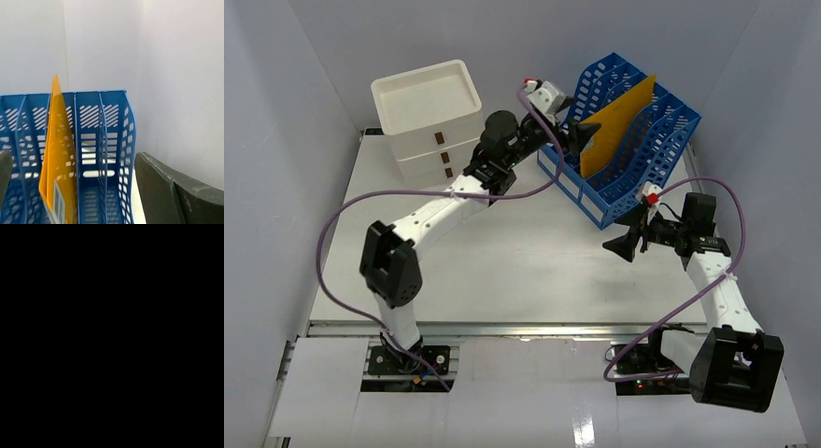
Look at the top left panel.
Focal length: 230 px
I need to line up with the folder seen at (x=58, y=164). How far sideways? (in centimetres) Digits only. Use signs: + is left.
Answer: +2.6
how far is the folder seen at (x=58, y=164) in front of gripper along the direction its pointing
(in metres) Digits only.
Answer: 0.090
